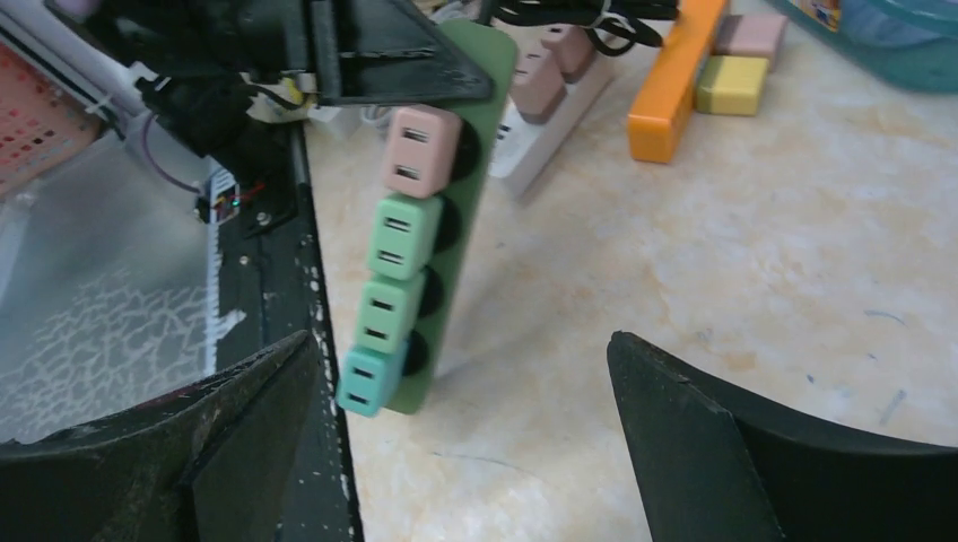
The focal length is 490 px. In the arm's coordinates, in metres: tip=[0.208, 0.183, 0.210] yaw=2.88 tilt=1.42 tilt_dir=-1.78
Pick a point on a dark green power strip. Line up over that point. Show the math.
Dark green power strip: pixel (490, 47)
Spot straight below the gripper: (573, 460)
Offset right in the image: about 0.004 m
Offset up in the image: about 0.171 m
Image right, in the arm's axes = (cos(yaw), sin(yaw)) = (cos(2.88), sin(2.88)) = (-0.966, 0.259)
Image up, in the arm's axes = (-sin(yaw), cos(yaw)) = (-0.259, -0.966)
Move = offset right * image right + offset up * image up = 0.004 * (-0.966, 0.259) + 0.171 * (-0.259, -0.966) = (-0.048, -0.164) m
New position = tip + move = (0.208, 0.183) + (-0.048, -0.164) = (0.160, 0.019) m
Distance to move = sqrt((-0.048)^2 + (-0.164)^2) = 0.171 m
Lined up before the move (within 0.02 m)? 0.171 >= 0.02, so no
